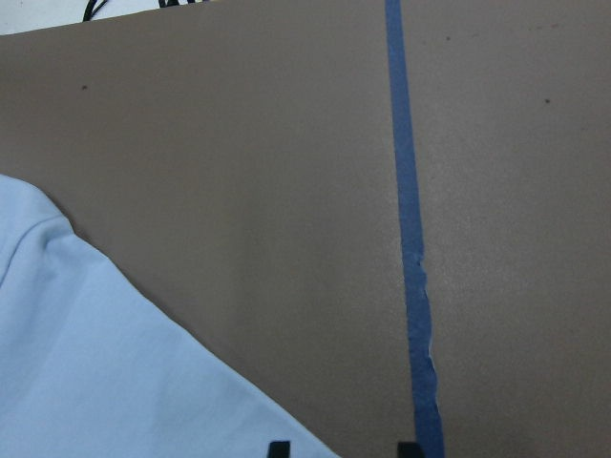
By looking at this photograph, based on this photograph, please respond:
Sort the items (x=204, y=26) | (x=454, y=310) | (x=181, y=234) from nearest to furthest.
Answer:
(x=454, y=310)
(x=181, y=234)
(x=204, y=26)

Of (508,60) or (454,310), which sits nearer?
(454,310)

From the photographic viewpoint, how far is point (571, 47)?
0.25 m

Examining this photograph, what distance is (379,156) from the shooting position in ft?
0.77

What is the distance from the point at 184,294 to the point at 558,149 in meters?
0.20

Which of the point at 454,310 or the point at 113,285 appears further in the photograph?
the point at 113,285

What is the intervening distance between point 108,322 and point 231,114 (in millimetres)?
139

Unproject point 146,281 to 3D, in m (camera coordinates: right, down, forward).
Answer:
(-0.081, 0.028, 0.224)

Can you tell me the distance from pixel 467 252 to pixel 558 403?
0.226 ft

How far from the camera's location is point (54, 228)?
242 mm

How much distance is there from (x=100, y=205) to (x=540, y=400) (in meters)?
0.24

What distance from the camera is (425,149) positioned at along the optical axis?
0.764 feet

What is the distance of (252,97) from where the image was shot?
0.28 m

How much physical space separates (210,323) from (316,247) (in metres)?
0.06

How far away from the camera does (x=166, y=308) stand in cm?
21.4

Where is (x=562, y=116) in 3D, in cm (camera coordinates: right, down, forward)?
(13.2, -5.7, 22.8)

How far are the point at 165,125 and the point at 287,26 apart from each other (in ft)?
0.36

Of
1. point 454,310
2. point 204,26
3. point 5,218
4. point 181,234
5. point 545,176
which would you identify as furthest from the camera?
point 204,26

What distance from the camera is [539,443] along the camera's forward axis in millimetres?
160

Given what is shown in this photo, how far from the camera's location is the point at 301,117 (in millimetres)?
261

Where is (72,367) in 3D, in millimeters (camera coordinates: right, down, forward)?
(-111, 66, 208)

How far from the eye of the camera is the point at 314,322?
7.77 inches
